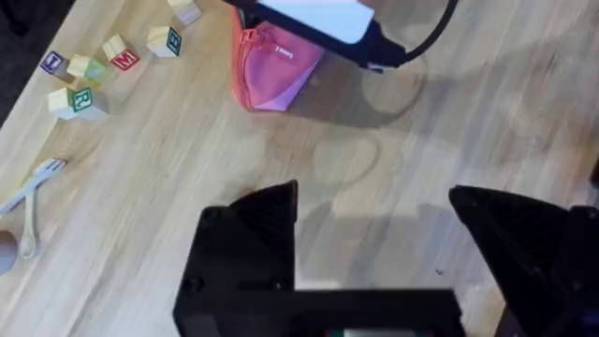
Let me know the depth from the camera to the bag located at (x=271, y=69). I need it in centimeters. roughly 37.7 cm
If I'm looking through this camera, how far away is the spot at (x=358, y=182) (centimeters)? roughly 38.8 cm
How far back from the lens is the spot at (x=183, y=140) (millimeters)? roughly 444 mm
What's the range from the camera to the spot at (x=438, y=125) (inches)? roughly 15.1 in
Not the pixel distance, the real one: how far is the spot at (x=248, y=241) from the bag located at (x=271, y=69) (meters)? roughly 0.275 m
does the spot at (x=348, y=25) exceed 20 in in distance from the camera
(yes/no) no
